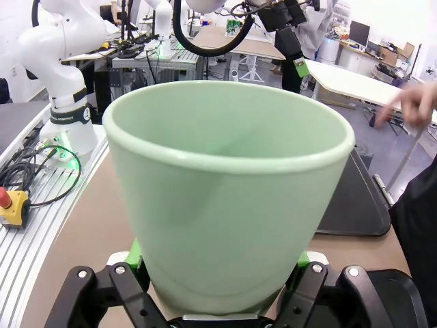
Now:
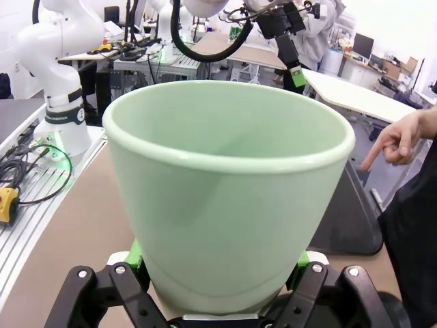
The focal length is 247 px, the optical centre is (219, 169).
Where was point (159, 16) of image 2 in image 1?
[155, 13]
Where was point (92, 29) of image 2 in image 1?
[94, 28]
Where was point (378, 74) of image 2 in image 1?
[375, 61]
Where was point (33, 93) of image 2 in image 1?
[31, 96]
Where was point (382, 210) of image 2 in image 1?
[386, 195]
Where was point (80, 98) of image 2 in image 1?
[85, 97]
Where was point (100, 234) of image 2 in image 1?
[118, 228]
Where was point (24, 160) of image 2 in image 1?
[32, 162]
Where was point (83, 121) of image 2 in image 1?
[89, 121]
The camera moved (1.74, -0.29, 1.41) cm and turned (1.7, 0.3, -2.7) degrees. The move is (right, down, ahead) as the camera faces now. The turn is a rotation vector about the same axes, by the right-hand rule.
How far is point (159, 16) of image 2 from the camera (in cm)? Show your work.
In image 1: (155, 13)
Lens distortion: too large to triangulate
Depth by eye ≈ 139.0 cm
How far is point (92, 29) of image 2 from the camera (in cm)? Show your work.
In image 1: (94, 28)
Lens distortion: too large to triangulate
Depth by eye ≈ 48.9 cm
